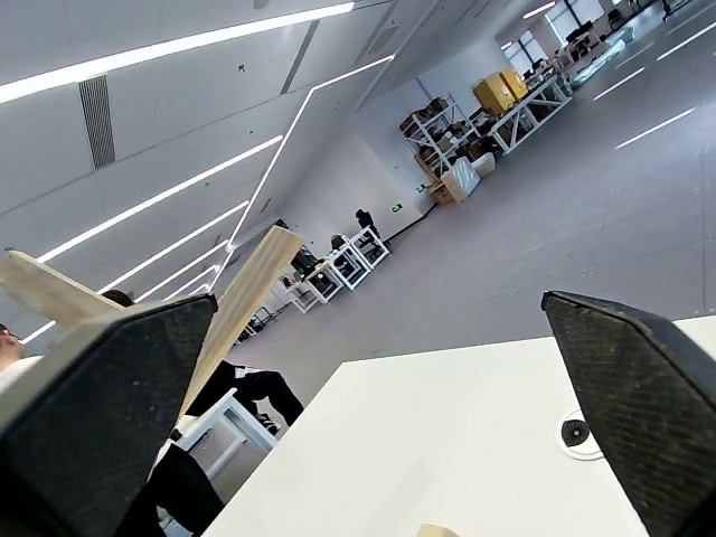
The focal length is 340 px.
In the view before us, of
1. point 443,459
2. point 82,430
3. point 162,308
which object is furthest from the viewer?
point 443,459

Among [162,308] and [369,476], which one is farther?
[369,476]

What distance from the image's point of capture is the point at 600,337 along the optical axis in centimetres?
7.2

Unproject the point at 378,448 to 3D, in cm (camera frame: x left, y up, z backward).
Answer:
(-1.0, -23.8, -49.5)

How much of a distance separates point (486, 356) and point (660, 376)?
0.466 m

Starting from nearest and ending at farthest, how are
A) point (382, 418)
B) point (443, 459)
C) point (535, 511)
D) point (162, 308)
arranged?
point (162, 308) → point (535, 511) → point (443, 459) → point (382, 418)

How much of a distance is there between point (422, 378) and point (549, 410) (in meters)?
0.234

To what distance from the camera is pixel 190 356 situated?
8.4 cm

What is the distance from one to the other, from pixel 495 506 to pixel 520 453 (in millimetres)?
56

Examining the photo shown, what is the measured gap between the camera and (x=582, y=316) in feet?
0.261

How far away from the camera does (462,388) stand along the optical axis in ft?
1.557

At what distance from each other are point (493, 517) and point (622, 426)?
0.303 metres

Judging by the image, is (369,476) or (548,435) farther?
(369,476)

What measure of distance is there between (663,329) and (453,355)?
1.683 ft

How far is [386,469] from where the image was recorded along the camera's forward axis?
1.469 feet

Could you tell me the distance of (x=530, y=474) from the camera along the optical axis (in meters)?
0.312

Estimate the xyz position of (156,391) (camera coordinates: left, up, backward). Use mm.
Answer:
(45, -22, -71)

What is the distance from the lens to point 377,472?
454 mm

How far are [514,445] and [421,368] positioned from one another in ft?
0.824

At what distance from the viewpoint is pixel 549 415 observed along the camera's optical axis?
1.142 feet

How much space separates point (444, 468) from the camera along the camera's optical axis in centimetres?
38.5

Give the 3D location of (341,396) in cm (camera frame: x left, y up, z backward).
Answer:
(6.3, -23.7, -71.7)

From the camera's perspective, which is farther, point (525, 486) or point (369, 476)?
point (369, 476)
